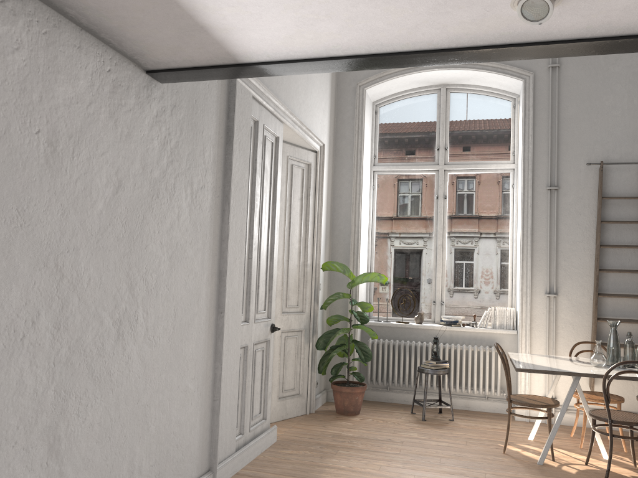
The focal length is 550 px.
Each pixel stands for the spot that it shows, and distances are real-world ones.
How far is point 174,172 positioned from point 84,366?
1200 millimetres

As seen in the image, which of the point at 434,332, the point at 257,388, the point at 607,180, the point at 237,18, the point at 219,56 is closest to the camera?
the point at 237,18

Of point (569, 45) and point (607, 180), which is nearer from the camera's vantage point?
point (569, 45)

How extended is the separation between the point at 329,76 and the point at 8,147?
4.84 m

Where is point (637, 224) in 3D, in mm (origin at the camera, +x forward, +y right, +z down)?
(5774, 3330, -196)

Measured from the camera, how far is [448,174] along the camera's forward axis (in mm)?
6833

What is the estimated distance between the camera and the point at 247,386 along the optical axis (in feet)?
14.1

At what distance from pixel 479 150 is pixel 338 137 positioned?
1730 millimetres

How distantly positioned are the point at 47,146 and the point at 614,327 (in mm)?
4680

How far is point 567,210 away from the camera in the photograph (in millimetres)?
5966

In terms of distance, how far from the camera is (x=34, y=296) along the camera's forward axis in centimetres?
216

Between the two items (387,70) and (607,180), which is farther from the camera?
(387,70)

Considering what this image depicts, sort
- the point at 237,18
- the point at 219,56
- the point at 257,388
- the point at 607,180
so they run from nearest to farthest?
the point at 237,18 → the point at 219,56 → the point at 257,388 → the point at 607,180

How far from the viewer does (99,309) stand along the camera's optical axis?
99.9 inches

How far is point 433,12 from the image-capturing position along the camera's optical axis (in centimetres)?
212

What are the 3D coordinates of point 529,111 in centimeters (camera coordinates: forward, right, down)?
(613, 234, -147)

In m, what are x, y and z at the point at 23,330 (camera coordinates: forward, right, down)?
(2.11, -1.13, 0.33)

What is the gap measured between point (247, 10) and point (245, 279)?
2.44m

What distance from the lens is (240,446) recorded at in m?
4.19

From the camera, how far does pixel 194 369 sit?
342 cm

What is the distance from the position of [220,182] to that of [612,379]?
10.6ft

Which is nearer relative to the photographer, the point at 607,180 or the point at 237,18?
the point at 237,18

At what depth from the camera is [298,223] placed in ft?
19.0
